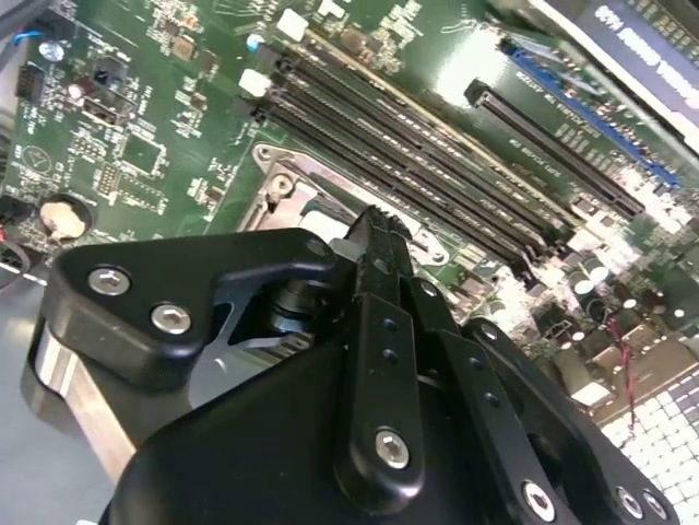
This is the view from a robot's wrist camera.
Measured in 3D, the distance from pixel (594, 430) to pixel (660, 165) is 13 centimetres.
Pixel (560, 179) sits 18 centimetres from the camera.
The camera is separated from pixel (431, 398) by 9 centimetres.
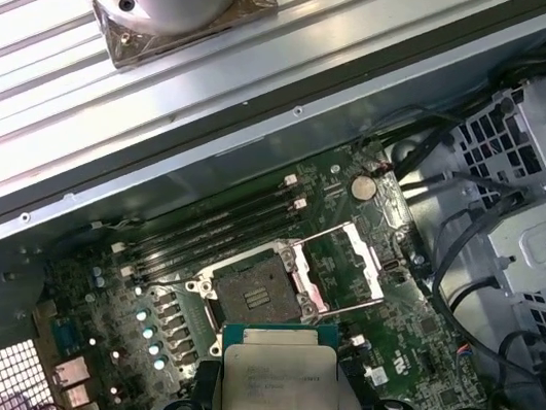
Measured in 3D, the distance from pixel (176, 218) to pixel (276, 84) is 15 centimetres.
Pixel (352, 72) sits 20 centimetres from the camera.
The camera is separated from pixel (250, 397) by 15 centimetres.
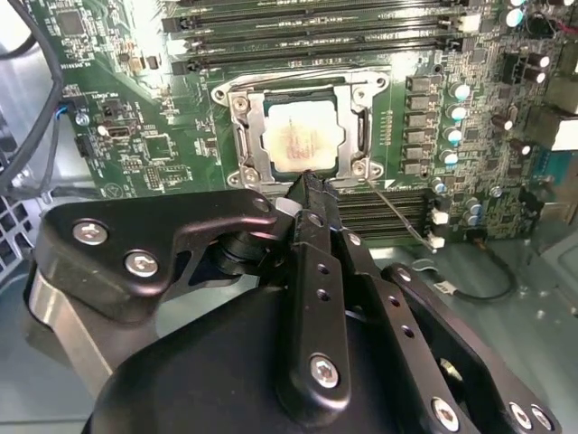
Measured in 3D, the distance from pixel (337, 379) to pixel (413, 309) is 5 centimetres.
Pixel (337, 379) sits 6 centimetres from the camera.
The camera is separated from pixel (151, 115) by 22 centimetres.
